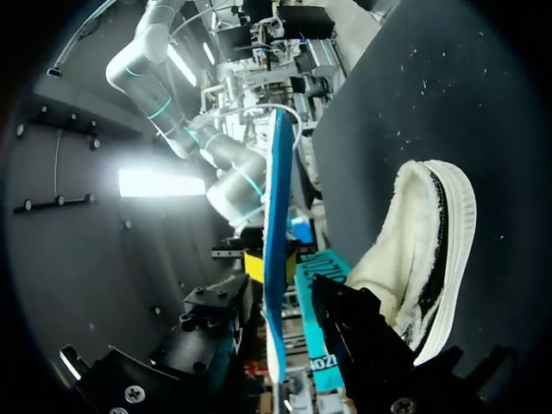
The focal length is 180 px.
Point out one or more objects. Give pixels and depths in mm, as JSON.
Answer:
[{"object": "shoe", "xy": [430, 251], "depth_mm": 95}]

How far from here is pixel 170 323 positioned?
95.87 inches

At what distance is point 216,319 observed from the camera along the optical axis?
7.3cm

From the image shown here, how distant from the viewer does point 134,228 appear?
2194 mm

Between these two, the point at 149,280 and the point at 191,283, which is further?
the point at 191,283

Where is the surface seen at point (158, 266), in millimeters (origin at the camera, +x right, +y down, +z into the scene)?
(-2202, 916, 2538)

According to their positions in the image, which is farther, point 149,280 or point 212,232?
point 212,232

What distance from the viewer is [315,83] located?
1822mm

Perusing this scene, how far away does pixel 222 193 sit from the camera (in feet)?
1.23

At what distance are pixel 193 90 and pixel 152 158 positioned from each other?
3571 millimetres

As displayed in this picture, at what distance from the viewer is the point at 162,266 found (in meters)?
2.61

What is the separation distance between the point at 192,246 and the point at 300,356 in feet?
11.86

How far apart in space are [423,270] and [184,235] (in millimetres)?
4567

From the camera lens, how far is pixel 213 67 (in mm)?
5148

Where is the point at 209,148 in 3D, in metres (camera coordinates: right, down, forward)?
(-0.218, -0.189, 0.474)

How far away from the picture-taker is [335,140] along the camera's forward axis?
397mm

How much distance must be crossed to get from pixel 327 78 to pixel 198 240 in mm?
4692

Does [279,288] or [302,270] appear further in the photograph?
[302,270]
